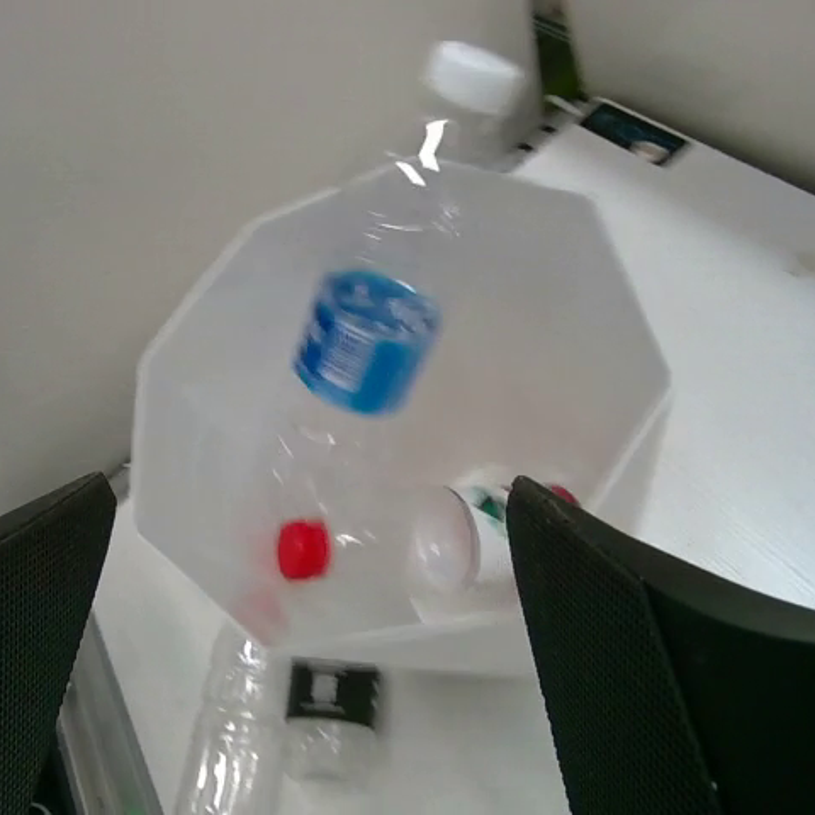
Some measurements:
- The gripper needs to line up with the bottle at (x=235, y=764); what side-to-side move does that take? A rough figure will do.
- left by 0.06m
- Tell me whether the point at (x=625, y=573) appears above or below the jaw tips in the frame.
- below
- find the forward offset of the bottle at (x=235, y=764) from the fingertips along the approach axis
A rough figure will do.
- approximately 0.02m
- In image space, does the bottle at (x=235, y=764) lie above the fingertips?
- no
